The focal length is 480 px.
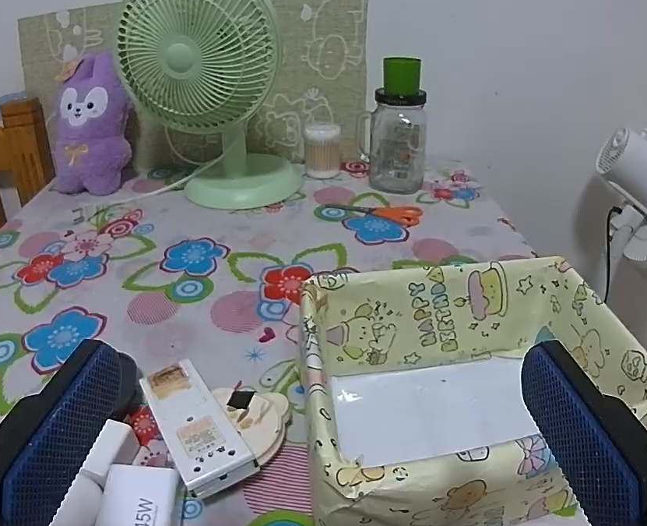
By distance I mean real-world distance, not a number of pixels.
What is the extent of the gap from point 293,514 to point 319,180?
522 millimetres

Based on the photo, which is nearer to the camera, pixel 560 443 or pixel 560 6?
pixel 560 443

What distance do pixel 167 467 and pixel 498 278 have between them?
0.867ft

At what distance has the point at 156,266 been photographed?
1.667 ft

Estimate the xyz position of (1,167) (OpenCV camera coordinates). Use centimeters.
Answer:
(-57.8, -15.5, 70.8)

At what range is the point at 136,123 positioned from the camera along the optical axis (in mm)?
729

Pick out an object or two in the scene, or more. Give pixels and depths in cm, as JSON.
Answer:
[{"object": "yellow box", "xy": [426, 310], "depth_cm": 33.1}]

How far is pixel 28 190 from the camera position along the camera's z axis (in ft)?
2.399

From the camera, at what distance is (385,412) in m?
0.325

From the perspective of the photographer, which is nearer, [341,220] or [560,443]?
[560,443]

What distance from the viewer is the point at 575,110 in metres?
0.754

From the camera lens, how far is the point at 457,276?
0.325 meters

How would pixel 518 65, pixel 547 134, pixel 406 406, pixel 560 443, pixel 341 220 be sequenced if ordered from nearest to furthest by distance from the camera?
1. pixel 560 443
2. pixel 406 406
3. pixel 341 220
4. pixel 518 65
5. pixel 547 134

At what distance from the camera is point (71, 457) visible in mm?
84

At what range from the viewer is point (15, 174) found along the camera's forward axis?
0.715m

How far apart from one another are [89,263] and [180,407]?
287mm

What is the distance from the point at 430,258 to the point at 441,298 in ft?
0.648

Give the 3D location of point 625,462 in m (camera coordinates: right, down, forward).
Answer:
(0.052, 0.037, 0.067)
